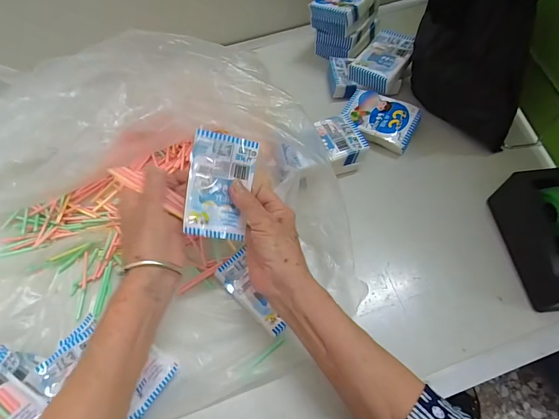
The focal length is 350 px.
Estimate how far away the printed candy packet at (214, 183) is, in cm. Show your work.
Edges: (227, 134), (210, 237)
Real size ~ 10.7 cm
Size in the image = sqrt((227 - 210)**2 + (237 - 134)**2) = 104 px
Depth = focal length * real size / size in the image = 350 * 10.7 / 104 = 36.0 cm
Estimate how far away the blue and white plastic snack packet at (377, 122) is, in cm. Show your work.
Edges: (347, 102), (413, 133)
Real size ~ 10.8 cm
Size in the image = sqrt((413 - 347)**2 + (133 - 102)**2) = 73 px
Depth = focal length * real size / size in the image = 350 * 10.8 / 73 = 51.8 cm
